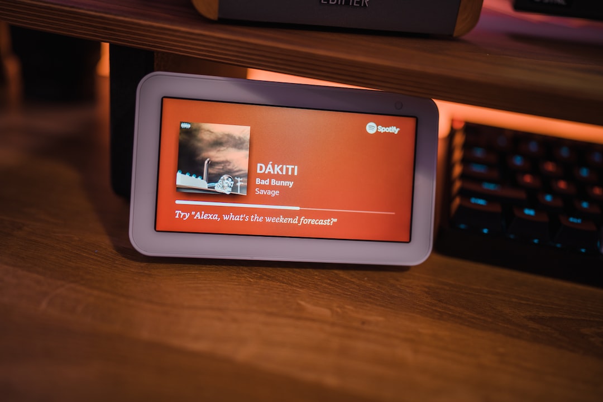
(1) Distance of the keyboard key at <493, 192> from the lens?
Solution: around 35.1 cm
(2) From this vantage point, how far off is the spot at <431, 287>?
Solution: around 31.4 cm
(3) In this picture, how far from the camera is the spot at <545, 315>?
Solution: around 30.3 cm
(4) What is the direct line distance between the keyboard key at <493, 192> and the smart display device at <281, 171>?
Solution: around 12.3 cm
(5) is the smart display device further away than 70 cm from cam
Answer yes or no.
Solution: no
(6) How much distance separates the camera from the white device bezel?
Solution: around 31.2 cm
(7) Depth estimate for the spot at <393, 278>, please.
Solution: around 31.8 cm
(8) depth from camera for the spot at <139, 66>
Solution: around 32.2 cm
